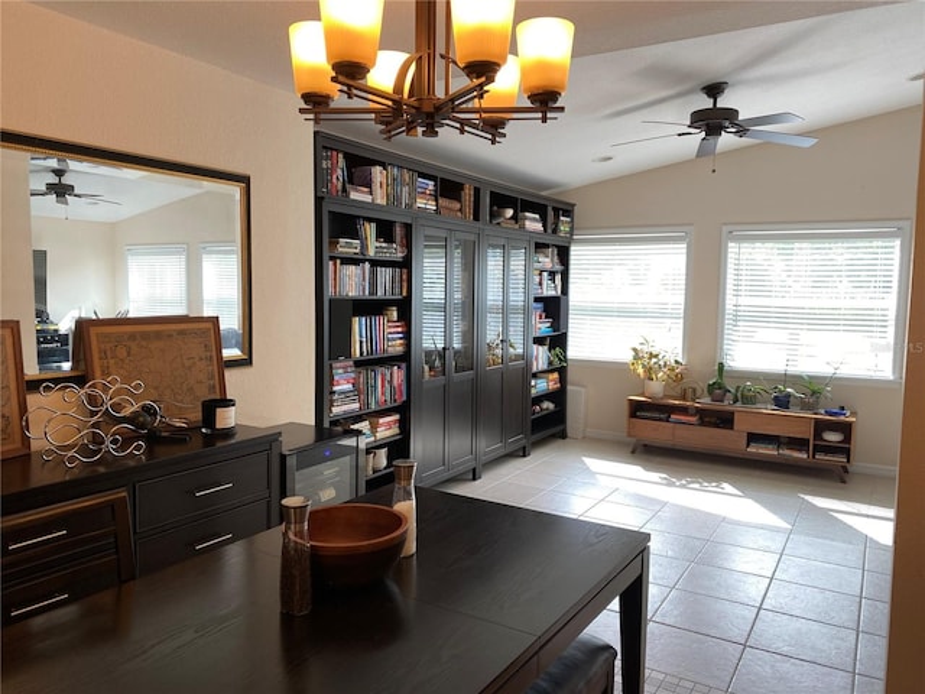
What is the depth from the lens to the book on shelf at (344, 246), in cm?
382.6
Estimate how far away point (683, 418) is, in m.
5.875
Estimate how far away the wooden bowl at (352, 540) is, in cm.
142.8
